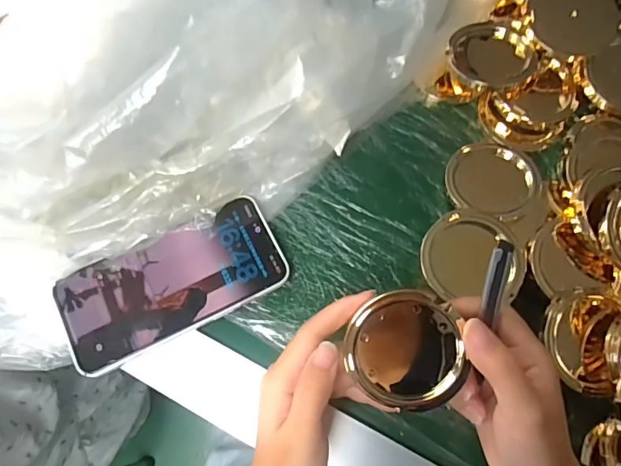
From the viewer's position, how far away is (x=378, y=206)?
360 mm

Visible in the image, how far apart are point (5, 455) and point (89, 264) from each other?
38.3cm

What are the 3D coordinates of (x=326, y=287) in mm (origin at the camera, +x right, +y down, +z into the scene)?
(12, 42, 339)

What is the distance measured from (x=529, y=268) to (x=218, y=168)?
0.763 feet

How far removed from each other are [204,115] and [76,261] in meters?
0.147

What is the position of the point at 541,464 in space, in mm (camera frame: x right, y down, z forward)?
(123, 124, 235)

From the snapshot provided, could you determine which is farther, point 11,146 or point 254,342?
point 254,342

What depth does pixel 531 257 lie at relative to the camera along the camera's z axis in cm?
32.0

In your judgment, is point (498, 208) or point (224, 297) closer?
point (224, 297)

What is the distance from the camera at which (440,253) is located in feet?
1.042

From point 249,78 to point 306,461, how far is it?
22.6 centimetres

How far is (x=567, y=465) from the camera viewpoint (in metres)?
0.243

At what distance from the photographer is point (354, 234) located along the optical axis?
35.3 centimetres

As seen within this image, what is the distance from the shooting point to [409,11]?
0.285 m

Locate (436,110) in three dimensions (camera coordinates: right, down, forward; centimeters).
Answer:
(11.1, -10.8, 38.8)

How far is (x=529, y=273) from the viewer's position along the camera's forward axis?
12.56 inches

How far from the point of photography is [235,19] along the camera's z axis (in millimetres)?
282

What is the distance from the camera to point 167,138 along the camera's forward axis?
0.270 metres

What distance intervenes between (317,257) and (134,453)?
34.28 inches

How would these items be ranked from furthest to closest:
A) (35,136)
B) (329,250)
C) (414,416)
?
(329,250) > (414,416) > (35,136)

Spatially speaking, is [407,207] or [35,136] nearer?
[35,136]

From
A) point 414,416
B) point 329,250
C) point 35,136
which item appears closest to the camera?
point 35,136
